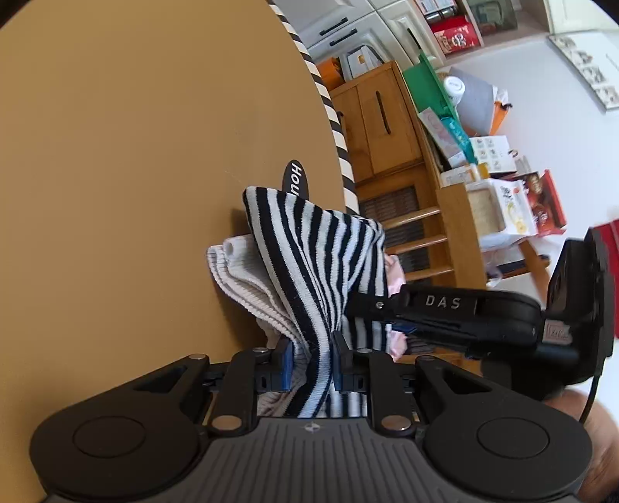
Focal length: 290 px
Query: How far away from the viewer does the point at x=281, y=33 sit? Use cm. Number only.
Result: 28.6
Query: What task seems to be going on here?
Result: Picking up or folding cloth
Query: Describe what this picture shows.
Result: A black gripper holds a black-and-white striped cloth over a tan surface, with a wooden cabinet and cluttered household items in the background.
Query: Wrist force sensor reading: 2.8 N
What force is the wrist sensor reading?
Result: The wrist force sensor reads 2.8 N.
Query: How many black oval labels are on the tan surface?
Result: One
